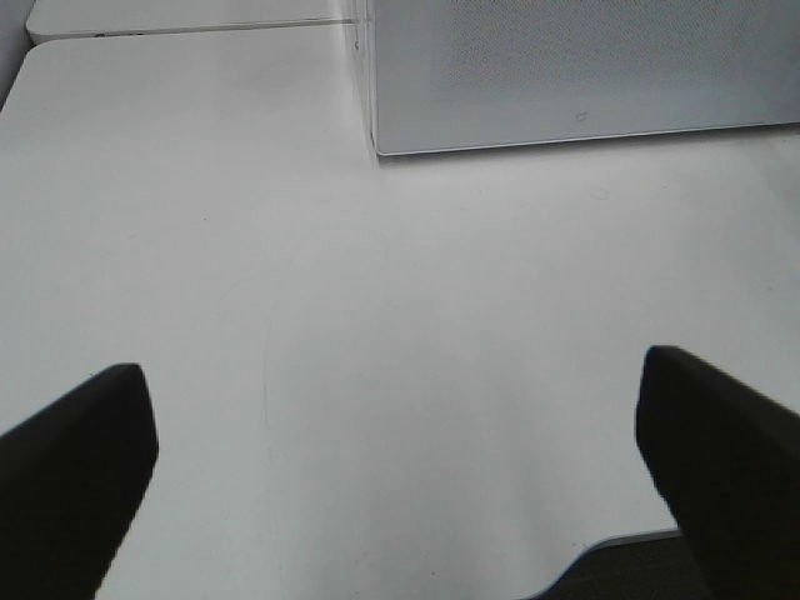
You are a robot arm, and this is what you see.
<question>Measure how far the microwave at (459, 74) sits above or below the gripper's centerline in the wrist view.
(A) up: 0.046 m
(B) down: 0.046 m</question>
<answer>A</answer>
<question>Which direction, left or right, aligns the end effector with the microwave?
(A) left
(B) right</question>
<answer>B</answer>
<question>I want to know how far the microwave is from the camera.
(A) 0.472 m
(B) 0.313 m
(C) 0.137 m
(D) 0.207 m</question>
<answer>A</answer>
